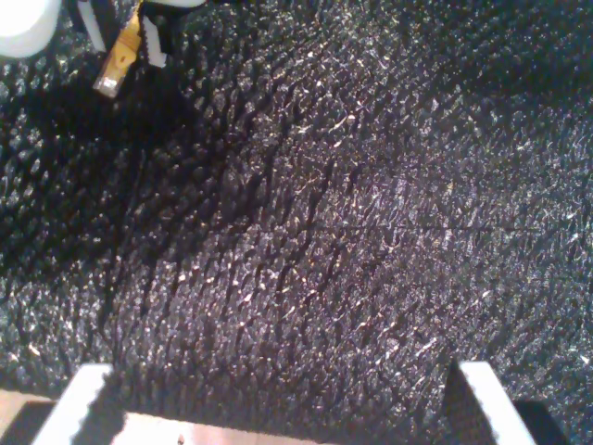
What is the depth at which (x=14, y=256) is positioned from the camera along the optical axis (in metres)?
0.284

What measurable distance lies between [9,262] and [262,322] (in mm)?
129

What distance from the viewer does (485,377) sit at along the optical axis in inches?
4.65

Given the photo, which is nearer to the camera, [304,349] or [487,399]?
[487,399]

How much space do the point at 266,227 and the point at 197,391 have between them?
9.0 centimetres

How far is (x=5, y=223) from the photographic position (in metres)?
0.288

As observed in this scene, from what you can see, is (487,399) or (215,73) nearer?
(487,399)

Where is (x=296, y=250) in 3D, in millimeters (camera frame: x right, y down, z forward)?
(-1, 13, 303)

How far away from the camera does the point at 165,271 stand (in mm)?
292

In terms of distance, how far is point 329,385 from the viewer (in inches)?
11.35

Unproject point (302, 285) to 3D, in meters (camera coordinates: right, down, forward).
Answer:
(0.003, 0.031, 0.299)

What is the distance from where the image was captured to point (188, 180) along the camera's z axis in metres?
0.304

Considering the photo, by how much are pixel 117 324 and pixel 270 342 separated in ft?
0.252

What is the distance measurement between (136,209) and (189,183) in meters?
0.031

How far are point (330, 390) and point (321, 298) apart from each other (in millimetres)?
47

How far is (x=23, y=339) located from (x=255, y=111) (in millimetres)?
166

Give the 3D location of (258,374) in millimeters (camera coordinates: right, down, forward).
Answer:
(-19, 74, 286)

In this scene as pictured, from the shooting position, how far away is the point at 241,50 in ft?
1.069

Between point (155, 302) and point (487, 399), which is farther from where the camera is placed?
point (155, 302)

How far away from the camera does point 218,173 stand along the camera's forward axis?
1.005ft

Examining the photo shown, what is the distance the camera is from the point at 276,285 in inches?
11.70
